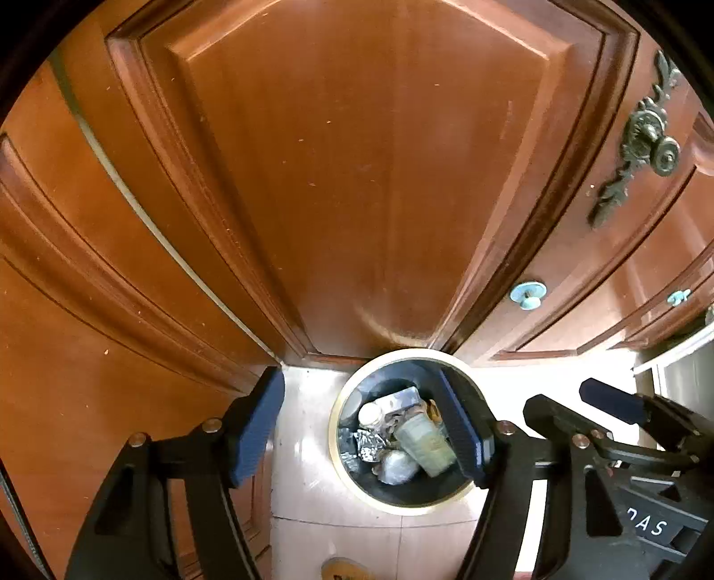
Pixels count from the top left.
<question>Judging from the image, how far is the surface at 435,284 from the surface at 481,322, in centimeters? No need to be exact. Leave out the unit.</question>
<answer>9</answer>
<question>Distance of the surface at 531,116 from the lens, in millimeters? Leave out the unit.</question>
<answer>90</answer>
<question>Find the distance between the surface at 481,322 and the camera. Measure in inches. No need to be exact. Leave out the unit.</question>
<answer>12</answer>
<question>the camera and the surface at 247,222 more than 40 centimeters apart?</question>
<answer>nope</answer>
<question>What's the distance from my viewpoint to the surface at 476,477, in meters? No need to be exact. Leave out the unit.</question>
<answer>0.06</answer>
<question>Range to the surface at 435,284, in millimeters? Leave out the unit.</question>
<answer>244</answer>
